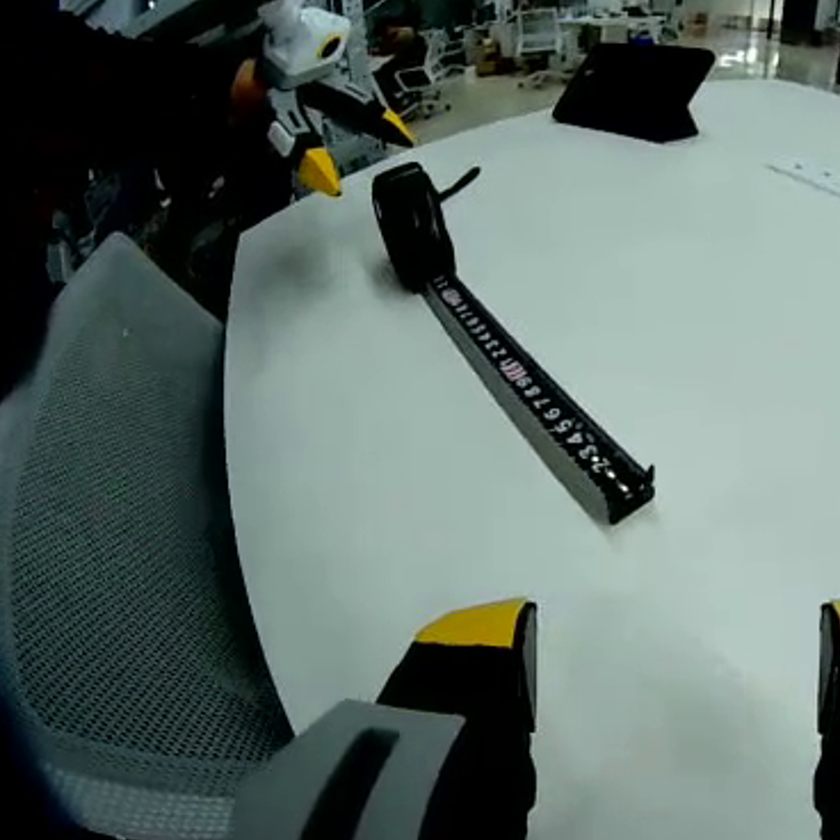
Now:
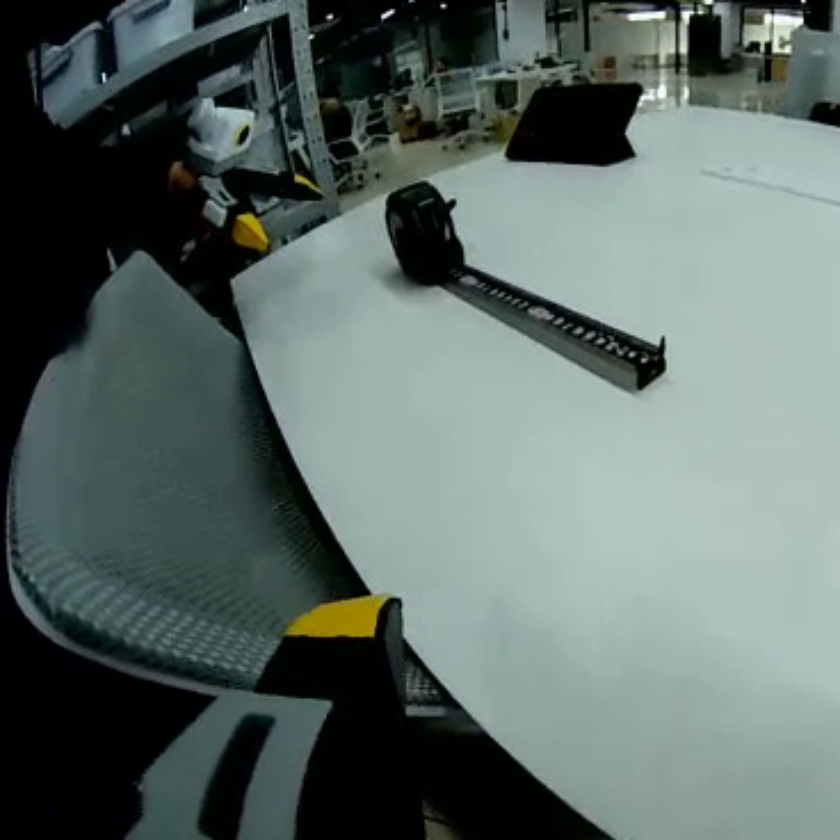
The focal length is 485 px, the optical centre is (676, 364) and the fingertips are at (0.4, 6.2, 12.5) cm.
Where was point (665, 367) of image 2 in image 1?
[651, 496]
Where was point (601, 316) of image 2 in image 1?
[584, 402]
